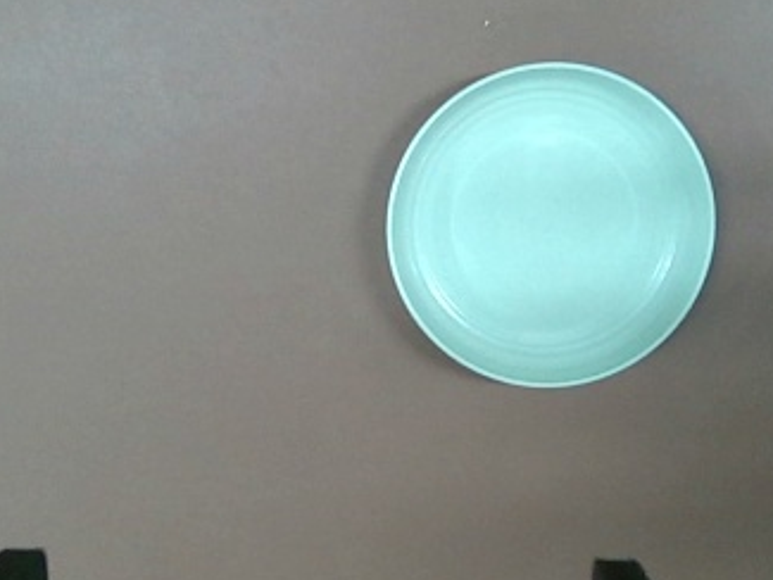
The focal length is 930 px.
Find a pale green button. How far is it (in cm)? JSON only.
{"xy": [552, 198], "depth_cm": 53.8}
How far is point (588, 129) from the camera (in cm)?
52.9
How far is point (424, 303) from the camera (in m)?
0.541
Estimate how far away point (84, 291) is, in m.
0.559
